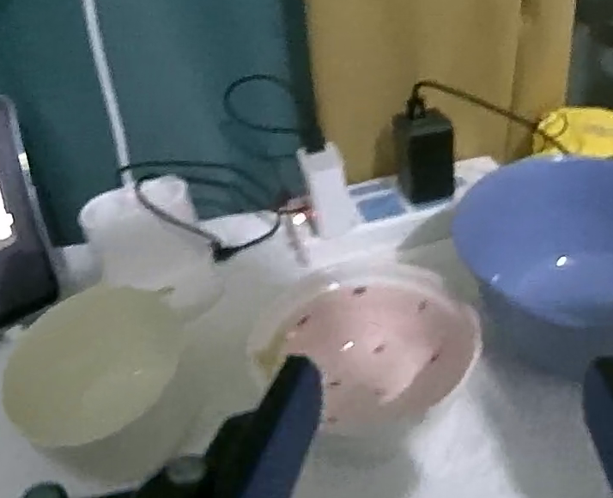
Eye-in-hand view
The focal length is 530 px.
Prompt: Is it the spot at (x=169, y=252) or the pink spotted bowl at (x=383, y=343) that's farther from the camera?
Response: the spot at (x=169, y=252)

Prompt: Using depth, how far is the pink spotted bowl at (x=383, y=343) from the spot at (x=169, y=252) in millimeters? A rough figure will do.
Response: 185 millimetres

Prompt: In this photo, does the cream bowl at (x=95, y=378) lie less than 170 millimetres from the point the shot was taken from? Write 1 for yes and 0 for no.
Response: 0

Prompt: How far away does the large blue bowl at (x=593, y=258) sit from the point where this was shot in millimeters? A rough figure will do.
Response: 325 millimetres

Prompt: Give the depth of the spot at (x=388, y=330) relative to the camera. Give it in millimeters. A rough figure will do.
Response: 316 millimetres

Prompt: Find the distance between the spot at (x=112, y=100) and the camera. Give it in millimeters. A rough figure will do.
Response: 362 millimetres

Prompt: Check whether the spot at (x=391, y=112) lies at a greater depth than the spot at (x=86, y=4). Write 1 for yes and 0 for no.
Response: 1

